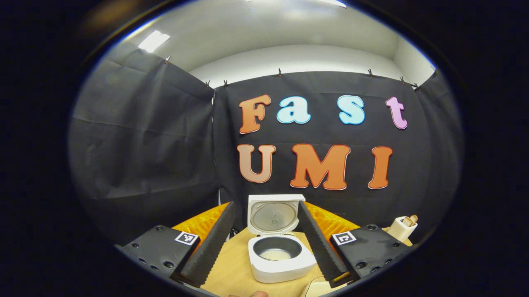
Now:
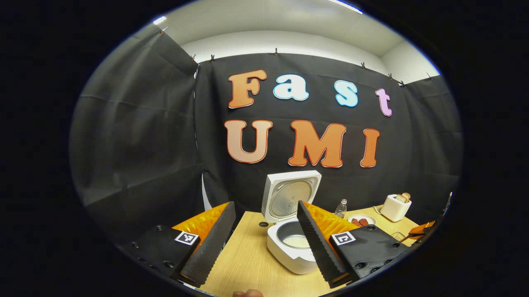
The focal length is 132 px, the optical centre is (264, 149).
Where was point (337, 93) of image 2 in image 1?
[340, 111]
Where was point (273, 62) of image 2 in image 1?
[277, 84]
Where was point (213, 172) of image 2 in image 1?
[229, 188]
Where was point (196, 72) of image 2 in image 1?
[213, 98]
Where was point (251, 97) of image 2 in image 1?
[258, 122]
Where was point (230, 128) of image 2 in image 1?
[241, 152]
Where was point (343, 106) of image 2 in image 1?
[347, 125]
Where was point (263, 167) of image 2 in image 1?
[268, 187]
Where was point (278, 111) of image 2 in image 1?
[281, 135]
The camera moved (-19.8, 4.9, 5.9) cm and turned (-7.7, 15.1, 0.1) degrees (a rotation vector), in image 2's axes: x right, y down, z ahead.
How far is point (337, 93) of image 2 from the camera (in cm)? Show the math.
In image 1: (340, 111)
Lens distortion: too large to triangulate
Depth ≈ 72.4 cm
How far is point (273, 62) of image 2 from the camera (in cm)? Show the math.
In image 1: (277, 84)
Lens distortion: too large to triangulate
Depth ≈ 77.2 cm
